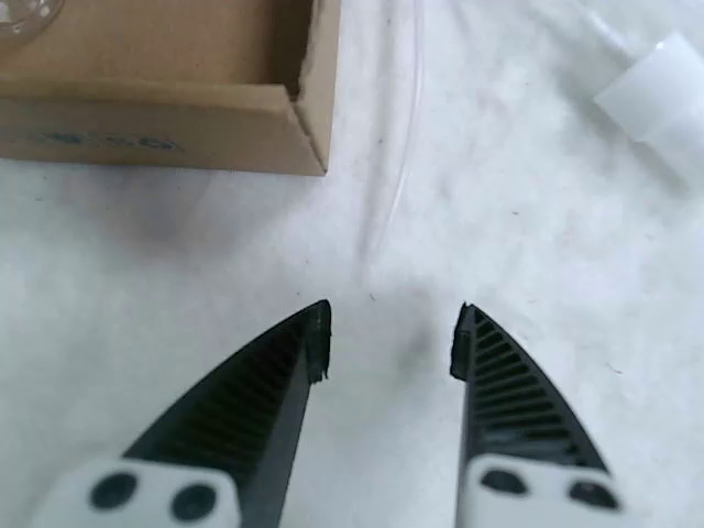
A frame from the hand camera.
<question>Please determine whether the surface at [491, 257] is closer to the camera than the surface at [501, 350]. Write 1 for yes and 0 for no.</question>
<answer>0</answer>
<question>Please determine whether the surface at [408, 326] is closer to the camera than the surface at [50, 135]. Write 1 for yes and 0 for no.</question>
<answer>0</answer>
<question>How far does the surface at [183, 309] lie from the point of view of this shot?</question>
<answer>17.3 centimetres.</answer>
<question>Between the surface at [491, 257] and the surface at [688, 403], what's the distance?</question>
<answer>8.0 centimetres.</answer>
